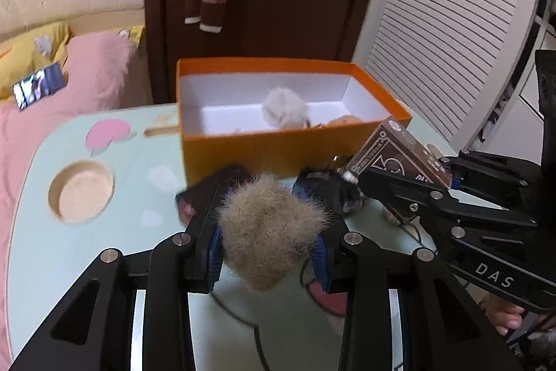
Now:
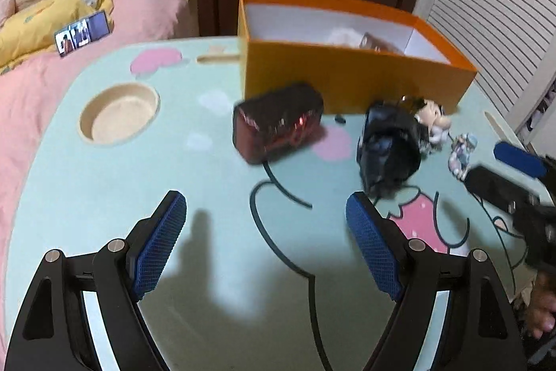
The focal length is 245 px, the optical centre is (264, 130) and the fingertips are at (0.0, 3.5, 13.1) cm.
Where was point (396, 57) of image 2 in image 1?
[323, 129]
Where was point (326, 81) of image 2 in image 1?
[258, 159]
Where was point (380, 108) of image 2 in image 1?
[304, 182]
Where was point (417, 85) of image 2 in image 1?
[349, 145]
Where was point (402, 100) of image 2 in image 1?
[333, 160]
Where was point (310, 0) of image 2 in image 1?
[245, 67]
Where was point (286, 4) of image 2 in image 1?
[223, 73]
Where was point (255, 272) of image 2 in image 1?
[206, 330]
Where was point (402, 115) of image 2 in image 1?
[325, 186]
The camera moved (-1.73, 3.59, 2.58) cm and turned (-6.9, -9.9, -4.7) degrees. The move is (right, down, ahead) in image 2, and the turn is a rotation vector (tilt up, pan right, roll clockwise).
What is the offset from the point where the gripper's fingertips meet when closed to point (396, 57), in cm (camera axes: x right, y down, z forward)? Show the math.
Match in image 1: (323, 129)
Lens distortion: too large to triangulate
Depth by eye ≈ 15.8 cm
Right of the camera ≈ 9.8 cm
Down from the camera ≈ -5.5 cm
Offset = (right, down, depth) − fingertips = (9.8, -5.5, 15.8) − (0.0, 3.5, 13.1) = (9.8, -9.0, 2.7) cm
Would closing now pinch that exact spot? no
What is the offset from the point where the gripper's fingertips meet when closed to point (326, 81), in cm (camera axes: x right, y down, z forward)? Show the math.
Match in image 1: (258, 159)
Lens distortion: small
Corrected for the turn = (258, 159) rotated by (6.9, 9.9, 4.7) degrees = (299, 131)
Shift in y = 131 − 81 = 50 px
Pixels from centre = 131 − 130 = 1 px
Depth = (focal length × move down − pixels from centre × move ahead) / shift = (245 × 3.59 − 1 × 2.58) / 50 = (879.55 − 2.58) / 50 = 876.97 / 50 = 17.5 cm
Right of the camera ≈ 4.6 cm
Down from the camera ≈ -3.6 cm
Offset = (right, down, depth) − fingertips = (4.6, -3.6, 17.5) − (0.0, 3.5, 13.1) = (4.6, -7.1, 4.4) cm
Would closing now pinch that exact spot? no
